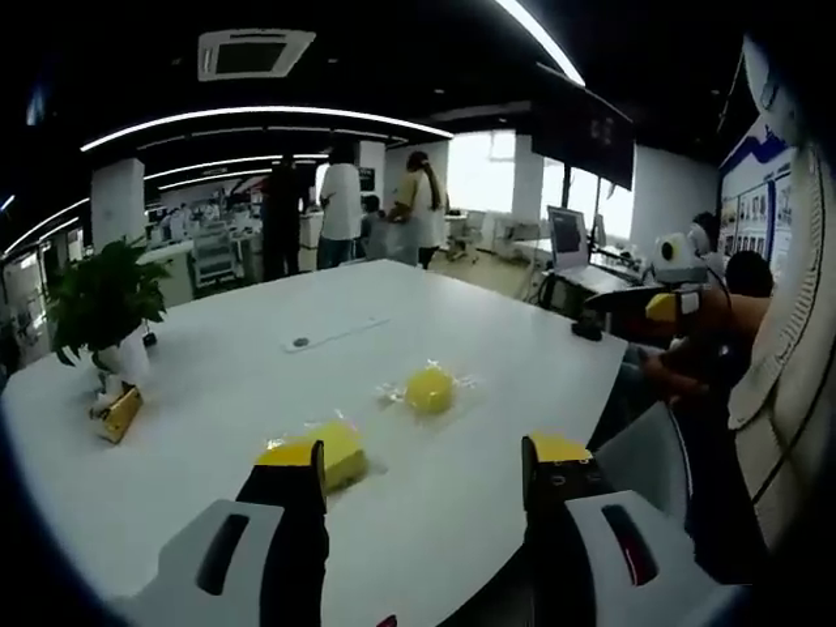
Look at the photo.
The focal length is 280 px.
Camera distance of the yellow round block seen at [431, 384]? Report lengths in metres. Around 0.453 m
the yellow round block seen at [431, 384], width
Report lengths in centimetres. Around 8.0 cm
